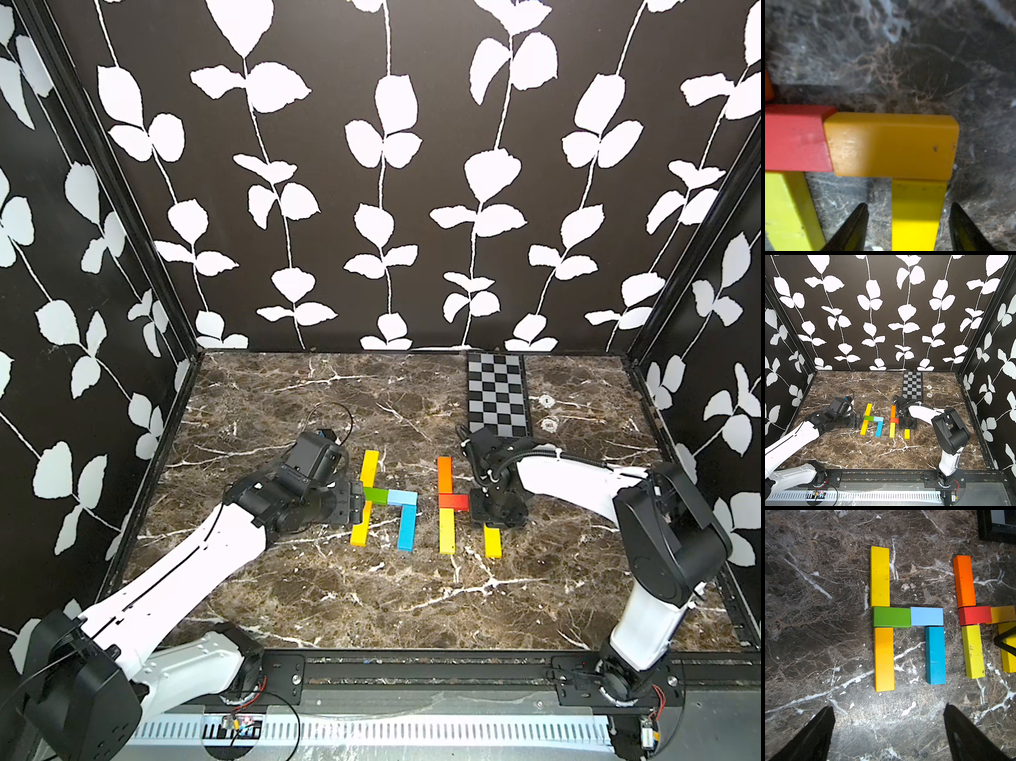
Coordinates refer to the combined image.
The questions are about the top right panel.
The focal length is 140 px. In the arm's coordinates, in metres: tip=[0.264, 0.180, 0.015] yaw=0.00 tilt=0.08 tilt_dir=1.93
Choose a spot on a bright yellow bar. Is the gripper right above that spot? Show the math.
Bright yellow bar: at (916, 215)
Where the gripper would land: (908, 208)
Gap right in the picture ~ 0.006 m
Gap up in the picture ~ 0.007 m (measured parallel to the ground, though from here the point appears below the landing spot)
Picture right, in the arm's axes = (cos(yaw), sin(yaw)) = (cos(0.00), sin(0.00)) = (1.000, 0.000)
Picture up, in the arm's axes = (-sin(yaw), cos(yaw)) = (0.000, 1.000)
Move = gap right * picture right + gap up * picture up = 0.006 * (1.000, 0.000) + 0.007 * (0.000, 1.000) = (0.006, 0.007) m
Goal = tip + move = (0.264, 0.180) + (0.006, 0.007) = (0.270, 0.187) m
Distance to move = sqrt(0.006**2 + 0.007**2) = 0.009 m
Lined up (within 0.02 m)? 0.009 < 0.02, so yes
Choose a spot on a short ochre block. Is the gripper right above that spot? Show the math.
Short ochre block: at (893, 145)
Where the gripper would land: (908, 208)
Gap right in the picture ~ -0.007 m
Gap up in the picture ~ 0.050 m
Picture right, in the arm's axes = (cos(yaw), sin(yaw)) = (cos(0.00), sin(0.00)) = (1.000, 0.000)
Picture up, in the arm's axes = (-sin(yaw), cos(yaw)) = (0.000, 1.000)
Move = gap right * picture right + gap up * picture up = -0.007 * (1.000, 0.000) + 0.050 * (0.000, 1.000) = (-0.007, 0.050) m
Goal = tip + move = (0.264, 0.180) + (-0.007, 0.050) = (0.257, 0.230) m
Distance to move = sqrt((-0.007)**2 + 0.050**2) = 0.050 m
Lined up (within 0.02 m)? 0.050 >= 0.02, so no
